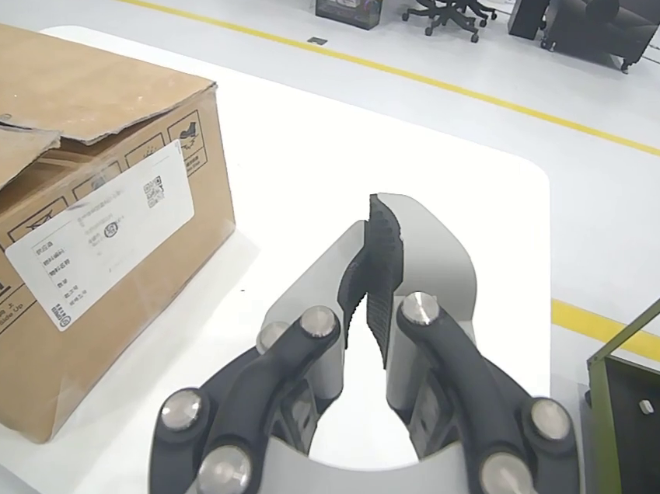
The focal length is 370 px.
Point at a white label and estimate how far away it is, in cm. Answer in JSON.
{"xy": [78, 253], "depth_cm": 22.5}
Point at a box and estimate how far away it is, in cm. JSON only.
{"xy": [61, 193], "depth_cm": 20.3}
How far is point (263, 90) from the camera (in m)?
0.622
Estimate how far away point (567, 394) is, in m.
1.094
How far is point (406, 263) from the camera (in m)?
0.107
